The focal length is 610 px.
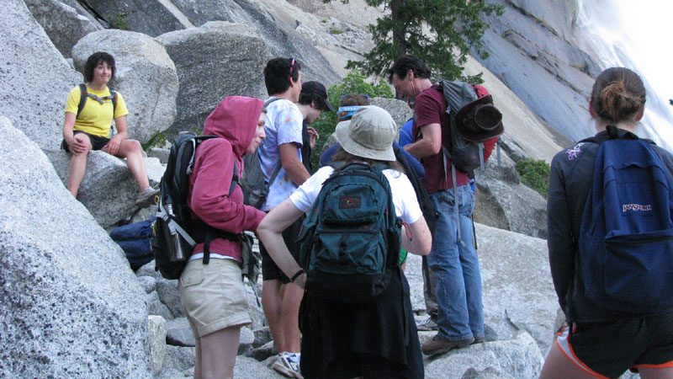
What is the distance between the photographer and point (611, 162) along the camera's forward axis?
243 centimetres

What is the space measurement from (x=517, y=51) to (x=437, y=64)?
20918mm

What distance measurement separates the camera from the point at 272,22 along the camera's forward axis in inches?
780

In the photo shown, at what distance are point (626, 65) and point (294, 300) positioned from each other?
147ft

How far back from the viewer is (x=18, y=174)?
2.85m

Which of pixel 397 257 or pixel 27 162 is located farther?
pixel 27 162

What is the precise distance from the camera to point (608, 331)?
95.3 inches

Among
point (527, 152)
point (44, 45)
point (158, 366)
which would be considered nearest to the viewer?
point (158, 366)

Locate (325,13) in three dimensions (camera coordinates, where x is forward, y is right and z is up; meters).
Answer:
(32.53, -0.61, 9.46)

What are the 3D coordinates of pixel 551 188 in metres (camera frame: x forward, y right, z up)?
(2.63, 0.93, 0.01)

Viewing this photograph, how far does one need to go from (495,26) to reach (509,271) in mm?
32370

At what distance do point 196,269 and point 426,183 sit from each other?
5.76 feet

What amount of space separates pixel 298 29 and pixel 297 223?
24.4m

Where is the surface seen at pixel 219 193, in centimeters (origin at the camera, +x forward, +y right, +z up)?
(289, -56, -2)

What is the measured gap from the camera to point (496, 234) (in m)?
7.79

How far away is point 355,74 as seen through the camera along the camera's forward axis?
10711mm

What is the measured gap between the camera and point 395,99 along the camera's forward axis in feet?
31.3

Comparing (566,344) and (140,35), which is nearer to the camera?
(566,344)

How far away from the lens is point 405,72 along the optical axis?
437 cm

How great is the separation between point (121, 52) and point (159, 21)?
5696 millimetres

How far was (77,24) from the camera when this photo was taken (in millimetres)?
10562

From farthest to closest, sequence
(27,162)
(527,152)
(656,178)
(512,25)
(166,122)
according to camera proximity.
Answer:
(512,25)
(527,152)
(166,122)
(27,162)
(656,178)

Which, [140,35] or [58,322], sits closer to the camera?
[58,322]
